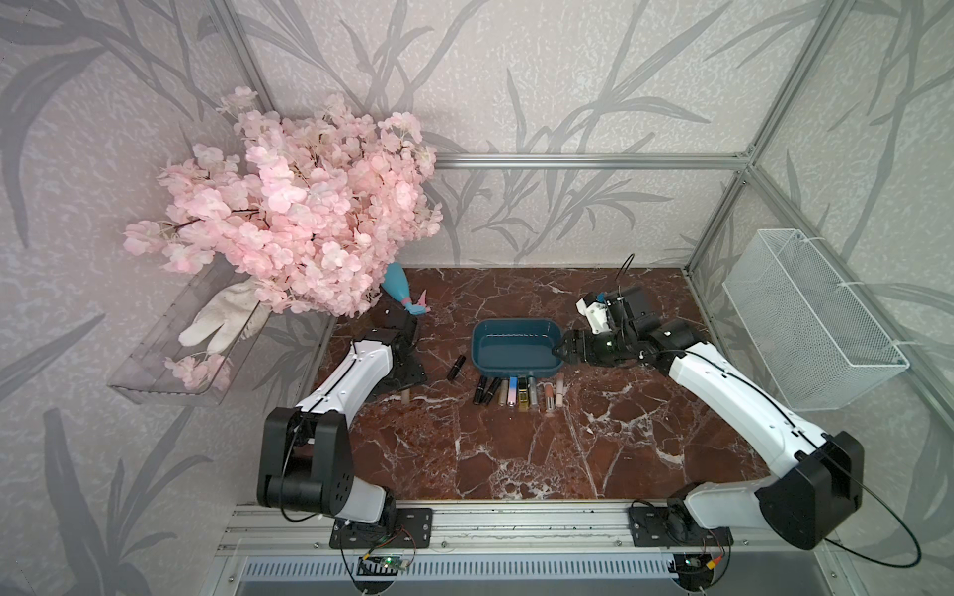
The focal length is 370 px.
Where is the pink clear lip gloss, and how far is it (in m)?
(548, 388), 0.944 m
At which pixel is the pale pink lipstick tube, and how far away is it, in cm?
(560, 377), 96.6 cm
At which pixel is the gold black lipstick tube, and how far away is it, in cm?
(523, 380), 94.6 cm
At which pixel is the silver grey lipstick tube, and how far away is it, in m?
(532, 384), 0.945 m
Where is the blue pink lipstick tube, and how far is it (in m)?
(513, 383), 0.943 m
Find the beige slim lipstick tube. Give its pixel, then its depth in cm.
(504, 383), 94.9 cm
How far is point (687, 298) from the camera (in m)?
1.156
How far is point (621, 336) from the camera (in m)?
0.653
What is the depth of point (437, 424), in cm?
89.6
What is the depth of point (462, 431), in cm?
88.0
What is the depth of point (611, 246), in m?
1.220
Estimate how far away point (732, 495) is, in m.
0.543
